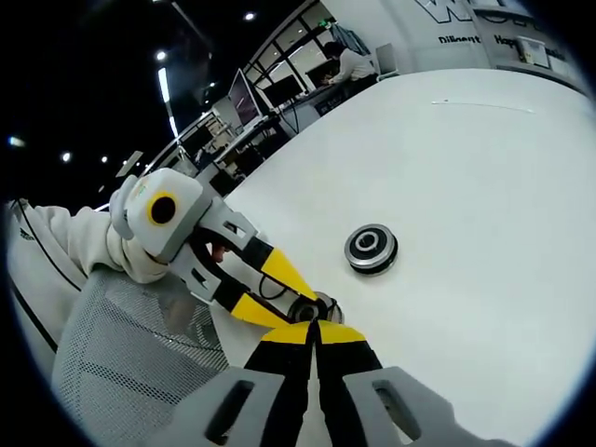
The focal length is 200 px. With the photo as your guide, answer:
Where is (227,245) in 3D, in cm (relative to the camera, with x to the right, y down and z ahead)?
(-6.8, 1.4, 16.1)

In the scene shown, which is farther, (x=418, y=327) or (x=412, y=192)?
(x=412, y=192)

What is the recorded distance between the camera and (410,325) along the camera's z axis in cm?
10.6

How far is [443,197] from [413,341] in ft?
0.437

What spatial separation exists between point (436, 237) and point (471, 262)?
0.128 ft

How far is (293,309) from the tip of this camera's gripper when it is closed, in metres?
0.022

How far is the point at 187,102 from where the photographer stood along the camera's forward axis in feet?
11.074

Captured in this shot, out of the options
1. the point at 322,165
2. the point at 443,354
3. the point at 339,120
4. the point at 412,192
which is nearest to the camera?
the point at 443,354

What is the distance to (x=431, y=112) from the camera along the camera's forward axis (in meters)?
0.282

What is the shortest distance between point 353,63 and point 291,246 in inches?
85.88

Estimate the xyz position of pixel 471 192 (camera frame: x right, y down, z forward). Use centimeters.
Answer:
(15.8, -3.5, 13.8)

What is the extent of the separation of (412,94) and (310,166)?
0.396 m

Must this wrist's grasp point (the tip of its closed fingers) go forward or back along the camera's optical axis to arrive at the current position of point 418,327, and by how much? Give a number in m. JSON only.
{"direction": "back", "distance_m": 0.024}

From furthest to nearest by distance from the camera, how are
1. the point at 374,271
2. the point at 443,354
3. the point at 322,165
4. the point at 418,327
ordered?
the point at 322,165, the point at 374,271, the point at 418,327, the point at 443,354

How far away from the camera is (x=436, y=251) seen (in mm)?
129

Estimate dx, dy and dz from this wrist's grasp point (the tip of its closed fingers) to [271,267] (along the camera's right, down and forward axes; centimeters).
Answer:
(-3.0, -3.4, 1.5)

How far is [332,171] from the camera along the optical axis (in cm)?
30.6

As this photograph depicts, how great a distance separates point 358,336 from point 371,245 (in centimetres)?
7.9

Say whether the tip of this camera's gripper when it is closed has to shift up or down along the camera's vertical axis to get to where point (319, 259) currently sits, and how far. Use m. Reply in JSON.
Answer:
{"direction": "up", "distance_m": 0.032}

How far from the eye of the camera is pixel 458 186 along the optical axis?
151 mm

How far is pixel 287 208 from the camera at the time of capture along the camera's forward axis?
30.3 centimetres

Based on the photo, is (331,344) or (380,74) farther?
(380,74)

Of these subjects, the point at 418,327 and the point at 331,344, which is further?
the point at 418,327

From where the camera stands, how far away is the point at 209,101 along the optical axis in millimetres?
4082

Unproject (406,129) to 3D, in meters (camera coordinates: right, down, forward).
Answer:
(0.173, -0.172, 0.280)

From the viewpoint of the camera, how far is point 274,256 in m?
0.144

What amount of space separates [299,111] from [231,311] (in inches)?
87.21
